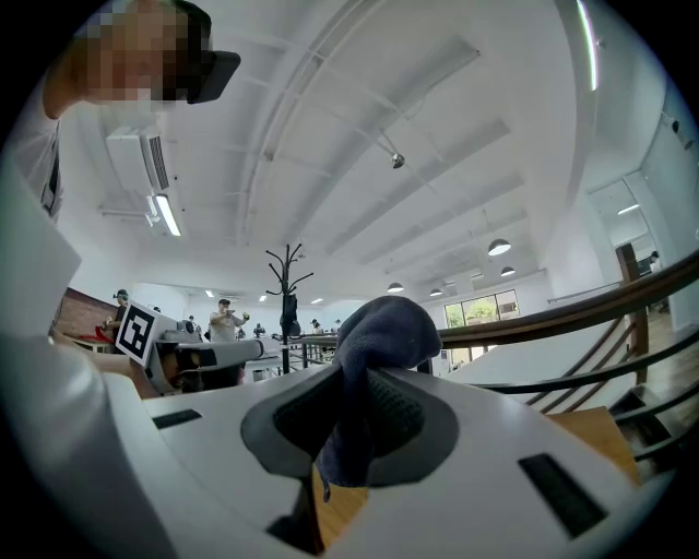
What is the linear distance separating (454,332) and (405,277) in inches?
282.50

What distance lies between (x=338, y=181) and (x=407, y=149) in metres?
1.688

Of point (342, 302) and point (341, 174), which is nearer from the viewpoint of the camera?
point (341, 174)

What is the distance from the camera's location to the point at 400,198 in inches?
158.67

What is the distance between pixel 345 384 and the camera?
0.097 metres

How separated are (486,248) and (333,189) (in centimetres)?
610.8

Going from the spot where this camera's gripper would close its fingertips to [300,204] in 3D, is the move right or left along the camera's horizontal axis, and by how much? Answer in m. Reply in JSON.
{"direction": "left", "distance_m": 1.266}

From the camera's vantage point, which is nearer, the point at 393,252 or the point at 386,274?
the point at 393,252

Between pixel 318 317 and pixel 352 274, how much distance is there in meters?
2.264

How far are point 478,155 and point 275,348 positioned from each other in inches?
229.19

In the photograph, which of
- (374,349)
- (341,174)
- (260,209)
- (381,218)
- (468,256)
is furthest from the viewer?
(468,256)

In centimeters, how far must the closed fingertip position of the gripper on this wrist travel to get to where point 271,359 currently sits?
284.3

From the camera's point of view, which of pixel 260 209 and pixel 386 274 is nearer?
pixel 260 209

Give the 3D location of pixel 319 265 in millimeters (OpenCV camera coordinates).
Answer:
(-1195, -745, 6554)

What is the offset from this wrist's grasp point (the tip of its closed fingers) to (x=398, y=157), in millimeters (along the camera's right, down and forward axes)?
(741, -1959, 1977)

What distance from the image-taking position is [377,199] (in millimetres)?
4167

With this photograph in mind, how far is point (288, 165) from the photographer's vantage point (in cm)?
291.9

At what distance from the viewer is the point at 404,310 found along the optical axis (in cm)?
11.2

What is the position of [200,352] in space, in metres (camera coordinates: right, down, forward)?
(-0.165, 0.075, 0.140)

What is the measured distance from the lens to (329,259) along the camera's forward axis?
6.700 metres

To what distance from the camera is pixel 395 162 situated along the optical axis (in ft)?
7.030

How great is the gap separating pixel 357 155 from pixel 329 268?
4.402 metres

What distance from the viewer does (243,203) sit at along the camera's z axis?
342.8 centimetres

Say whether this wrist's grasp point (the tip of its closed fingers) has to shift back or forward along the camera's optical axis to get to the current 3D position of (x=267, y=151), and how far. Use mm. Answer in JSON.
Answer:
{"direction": "forward", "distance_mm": 2317}

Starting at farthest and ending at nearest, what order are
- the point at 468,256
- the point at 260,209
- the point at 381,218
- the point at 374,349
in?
1. the point at 468,256
2. the point at 381,218
3. the point at 260,209
4. the point at 374,349

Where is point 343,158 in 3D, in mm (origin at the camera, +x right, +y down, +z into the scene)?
(-121, -2653, 3007)

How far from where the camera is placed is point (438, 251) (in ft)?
19.640
